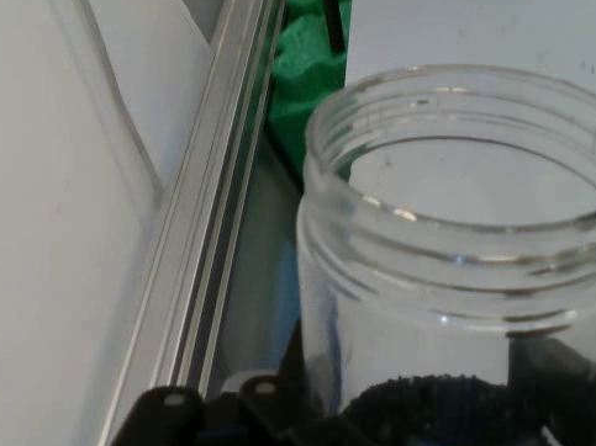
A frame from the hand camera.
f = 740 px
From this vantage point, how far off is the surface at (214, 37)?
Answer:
From the lens, the surface at (214, 37) is about 884 millimetres away.
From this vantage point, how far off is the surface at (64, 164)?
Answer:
From the lens, the surface at (64, 164) is about 613 millimetres away.
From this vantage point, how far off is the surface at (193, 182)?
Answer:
From the lens, the surface at (193, 182) is about 692 millimetres away.
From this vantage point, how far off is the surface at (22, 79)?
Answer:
From the lens, the surface at (22, 79) is about 588 millimetres away.
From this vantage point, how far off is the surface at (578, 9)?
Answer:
From the lens, the surface at (578, 9) is about 614 millimetres away.
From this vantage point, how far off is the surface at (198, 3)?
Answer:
From the lens, the surface at (198, 3) is about 897 millimetres away.
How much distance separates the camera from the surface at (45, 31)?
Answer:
Looking through the camera, the surface at (45, 31) is about 625 millimetres away.
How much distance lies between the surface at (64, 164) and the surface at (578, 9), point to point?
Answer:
The Euclidean distance from the surface at (64, 164) to the surface at (578, 9) measures 437 millimetres.
